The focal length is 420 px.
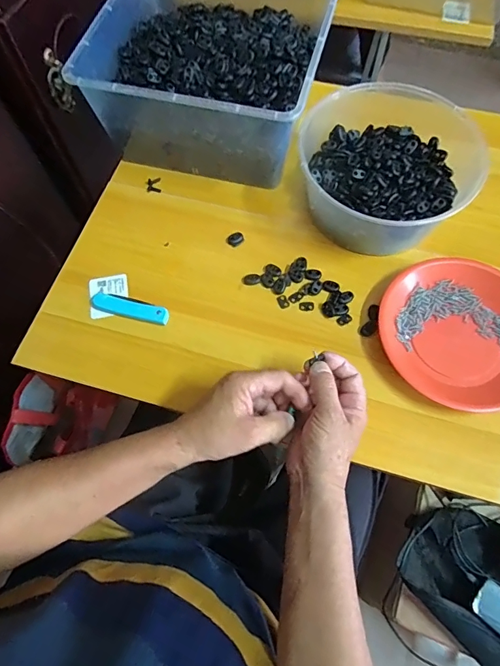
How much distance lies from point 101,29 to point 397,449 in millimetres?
666

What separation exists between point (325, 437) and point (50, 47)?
0.65 m

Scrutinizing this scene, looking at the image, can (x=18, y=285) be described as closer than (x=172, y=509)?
No

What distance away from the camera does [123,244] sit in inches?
22.85

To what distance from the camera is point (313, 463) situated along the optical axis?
15.04 inches

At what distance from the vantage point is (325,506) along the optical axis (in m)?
0.38

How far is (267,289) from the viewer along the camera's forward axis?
54.9 cm

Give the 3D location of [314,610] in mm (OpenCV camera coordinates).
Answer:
(55, 234, 351)

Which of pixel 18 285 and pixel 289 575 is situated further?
pixel 18 285

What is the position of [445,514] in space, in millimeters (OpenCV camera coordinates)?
(319, 296, 679)

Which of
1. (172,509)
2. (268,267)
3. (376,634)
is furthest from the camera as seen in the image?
(376,634)

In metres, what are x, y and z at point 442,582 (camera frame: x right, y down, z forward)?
(0.297, 0.384, 0.640)

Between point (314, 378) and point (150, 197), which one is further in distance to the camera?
point (150, 197)

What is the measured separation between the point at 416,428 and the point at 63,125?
679mm

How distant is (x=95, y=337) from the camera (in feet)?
1.73

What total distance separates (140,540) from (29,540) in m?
0.13

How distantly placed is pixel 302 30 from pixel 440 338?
0.51 metres

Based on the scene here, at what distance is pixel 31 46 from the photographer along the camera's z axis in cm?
56.5

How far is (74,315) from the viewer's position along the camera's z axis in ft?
1.76

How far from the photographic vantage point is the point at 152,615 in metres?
0.32

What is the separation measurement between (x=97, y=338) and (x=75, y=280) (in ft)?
0.30

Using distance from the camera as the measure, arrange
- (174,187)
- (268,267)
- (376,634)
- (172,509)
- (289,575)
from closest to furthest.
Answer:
(289,575) → (172,509) → (268,267) → (174,187) → (376,634)

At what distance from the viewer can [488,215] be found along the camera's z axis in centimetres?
59.6
